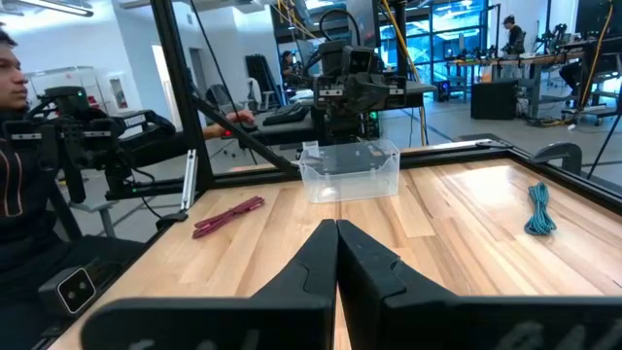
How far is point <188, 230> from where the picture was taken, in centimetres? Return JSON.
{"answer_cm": 58.6}

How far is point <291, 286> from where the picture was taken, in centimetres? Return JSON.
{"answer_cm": 6.2}

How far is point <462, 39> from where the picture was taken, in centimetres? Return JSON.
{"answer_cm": 486.0}

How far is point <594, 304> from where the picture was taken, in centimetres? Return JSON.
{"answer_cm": 3.5}

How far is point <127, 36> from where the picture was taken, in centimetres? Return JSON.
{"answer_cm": 382.0}

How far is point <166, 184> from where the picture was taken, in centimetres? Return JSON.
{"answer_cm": 84.3}

